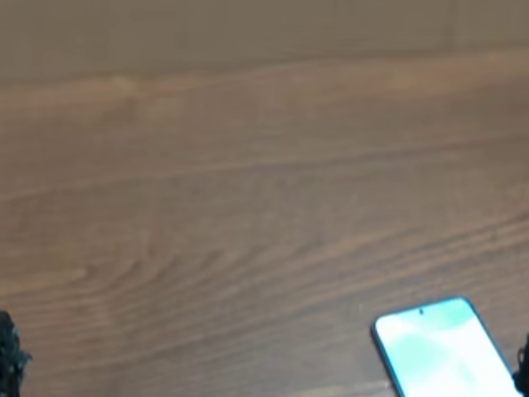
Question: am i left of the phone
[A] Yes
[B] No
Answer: A

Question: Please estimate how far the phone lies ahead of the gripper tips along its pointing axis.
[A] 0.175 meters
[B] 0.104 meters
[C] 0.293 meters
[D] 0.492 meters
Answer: A

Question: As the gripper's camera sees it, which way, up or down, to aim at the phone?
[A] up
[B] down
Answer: B

